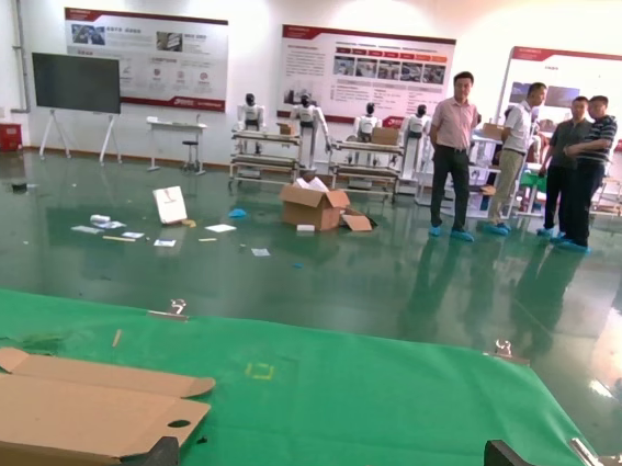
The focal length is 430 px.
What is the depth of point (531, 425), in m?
0.563
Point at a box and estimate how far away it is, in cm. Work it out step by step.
Location: (307, 207)
Endpoints: (283, 204), (340, 211)
Span in the image = √((340 - 283)² + (211 - 204)²) = 57 px
True span ≈ 58.2 cm
Distance from the camera = focal length · true span / span in the image = 430 · 58.2 / 57 = 439.1 cm
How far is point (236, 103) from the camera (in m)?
6.052
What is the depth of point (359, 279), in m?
3.276
